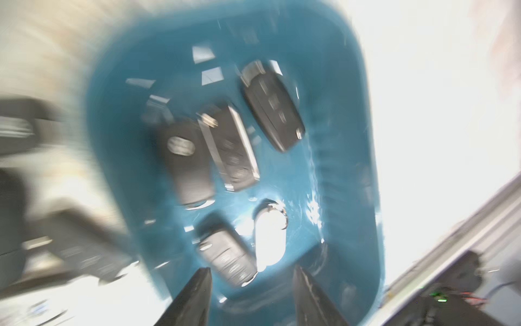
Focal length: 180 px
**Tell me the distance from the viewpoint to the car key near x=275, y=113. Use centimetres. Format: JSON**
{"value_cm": 15.2}

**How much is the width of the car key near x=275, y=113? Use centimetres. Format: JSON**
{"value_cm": 3.5}

